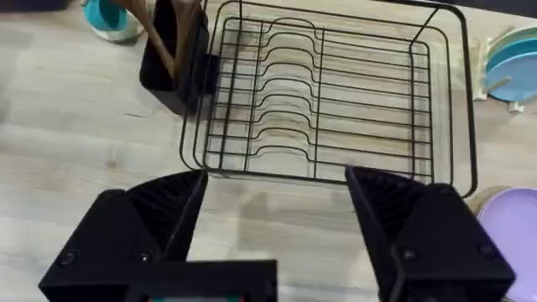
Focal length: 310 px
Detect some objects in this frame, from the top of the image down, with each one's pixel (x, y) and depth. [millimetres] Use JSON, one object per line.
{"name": "wooden spoon", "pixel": [185, 11], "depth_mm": 372}
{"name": "wooden spoon", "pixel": [145, 14], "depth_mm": 372}
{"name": "blue bowl", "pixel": [103, 15], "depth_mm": 454}
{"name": "black wire dish rack", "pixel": [299, 93], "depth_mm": 529}
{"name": "black utensil holder", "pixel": [182, 95], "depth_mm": 402}
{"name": "purple plate", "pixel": [509, 218], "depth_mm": 492}

